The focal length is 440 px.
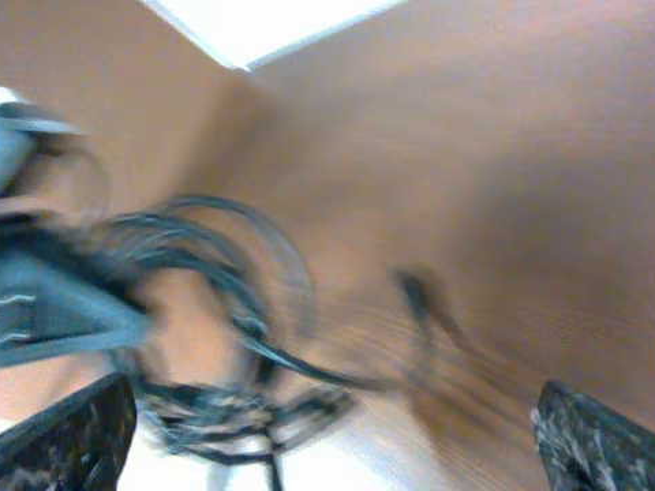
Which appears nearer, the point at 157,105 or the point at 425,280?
the point at 425,280

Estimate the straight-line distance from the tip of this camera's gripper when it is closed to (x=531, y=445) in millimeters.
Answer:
151

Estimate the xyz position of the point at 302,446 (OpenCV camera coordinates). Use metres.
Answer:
(-0.017, 0.139, 0.306)

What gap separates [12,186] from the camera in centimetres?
23.2

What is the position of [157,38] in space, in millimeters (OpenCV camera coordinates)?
(-334, -407, 872)

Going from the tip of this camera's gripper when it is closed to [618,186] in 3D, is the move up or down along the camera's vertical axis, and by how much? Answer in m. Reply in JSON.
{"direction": "up", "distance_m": 0.065}

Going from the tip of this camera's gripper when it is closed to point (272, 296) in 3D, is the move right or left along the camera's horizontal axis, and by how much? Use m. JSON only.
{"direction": "left", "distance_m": 0.054}

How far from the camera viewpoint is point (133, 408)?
9.6cm

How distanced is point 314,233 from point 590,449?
0.348 metres

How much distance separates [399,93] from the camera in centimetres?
41.4

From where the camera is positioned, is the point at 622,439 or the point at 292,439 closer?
the point at 622,439

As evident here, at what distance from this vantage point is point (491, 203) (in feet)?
0.915

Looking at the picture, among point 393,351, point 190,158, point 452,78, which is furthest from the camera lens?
point 190,158

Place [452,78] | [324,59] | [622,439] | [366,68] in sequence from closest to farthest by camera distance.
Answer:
[622,439] < [452,78] < [366,68] < [324,59]

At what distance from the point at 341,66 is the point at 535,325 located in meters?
0.419

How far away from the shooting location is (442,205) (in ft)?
1.016

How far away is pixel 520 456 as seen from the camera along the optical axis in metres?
0.202

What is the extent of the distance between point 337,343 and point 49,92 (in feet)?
2.463

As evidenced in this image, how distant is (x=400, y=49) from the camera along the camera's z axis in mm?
450

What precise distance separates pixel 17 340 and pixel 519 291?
0.256 metres

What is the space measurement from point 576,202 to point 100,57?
867 millimetres

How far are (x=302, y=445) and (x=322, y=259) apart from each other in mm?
150

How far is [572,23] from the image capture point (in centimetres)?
29.6

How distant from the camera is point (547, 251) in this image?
23.6 centimetres

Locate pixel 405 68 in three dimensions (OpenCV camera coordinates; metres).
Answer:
(0.076, -0.172, 0.426)

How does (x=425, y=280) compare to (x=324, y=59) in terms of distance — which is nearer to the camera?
(x=425, y=280)

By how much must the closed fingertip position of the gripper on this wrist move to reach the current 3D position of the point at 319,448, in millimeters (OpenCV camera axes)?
(-7, 100, 198)
